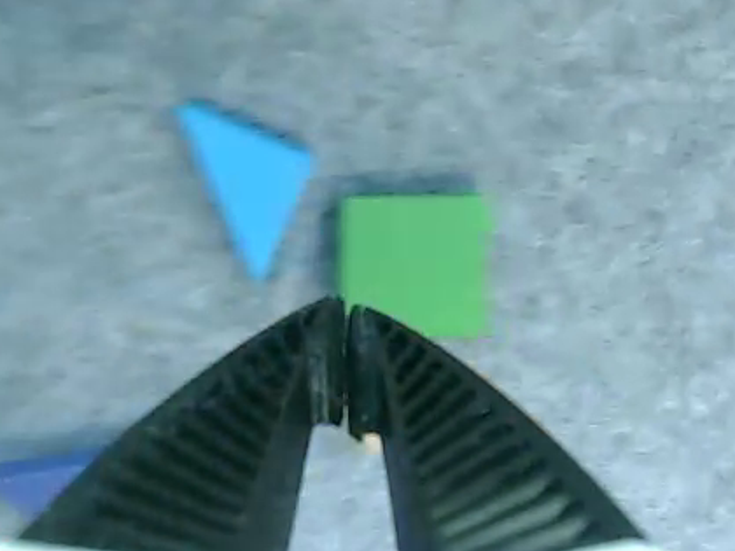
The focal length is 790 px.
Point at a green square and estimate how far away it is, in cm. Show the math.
Position in the image: (412, 249)
Endpoints: (340, 265), (483, 265)
Span in pixels = 483 - 340 = 143 px
Real span ≈ 3.6 cm
Distance from the camera = focal length * real span / span in pixels = 790 * 3.6 / 143 = 19.9 cm
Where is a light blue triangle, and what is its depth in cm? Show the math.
Position in the image: (258, 174)
Endpoints: (213, 196), (309, 152)
Span in pixels = sqrt((309 - 213)^2 + (196 - 152)^2) = 106 px
Real span ≈ 2.6 cm
Distance from the camera = focal length * real span / span in pixels = 790 * 2.6 / 106 = 19.4 cm
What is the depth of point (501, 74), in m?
0.202
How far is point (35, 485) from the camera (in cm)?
20.9
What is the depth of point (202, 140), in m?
0.191
